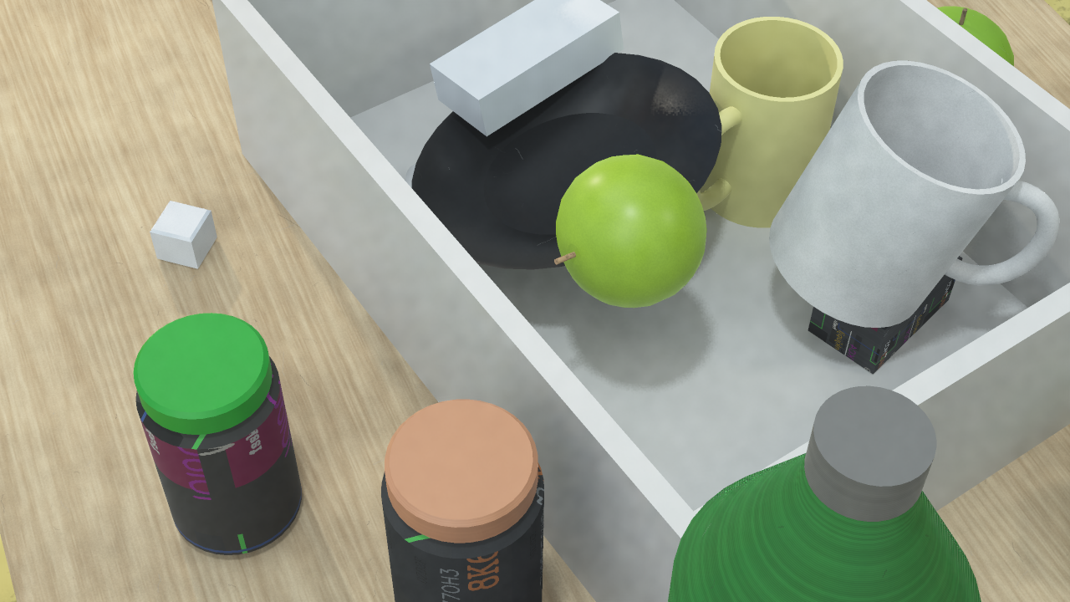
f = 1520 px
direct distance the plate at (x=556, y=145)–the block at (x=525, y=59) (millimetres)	48
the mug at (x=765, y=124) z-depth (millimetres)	779
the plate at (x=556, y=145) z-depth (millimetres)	809
